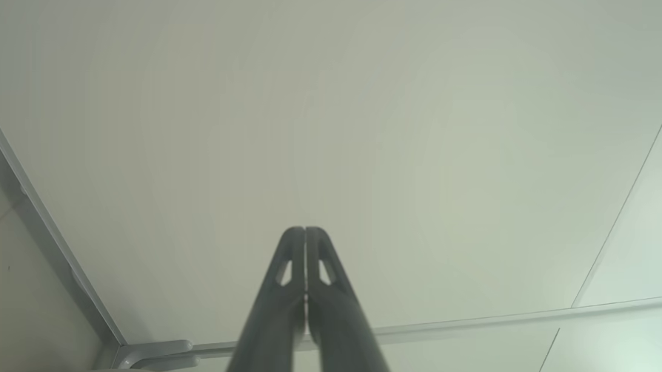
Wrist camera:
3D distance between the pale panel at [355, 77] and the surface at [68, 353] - 34.1 inches.
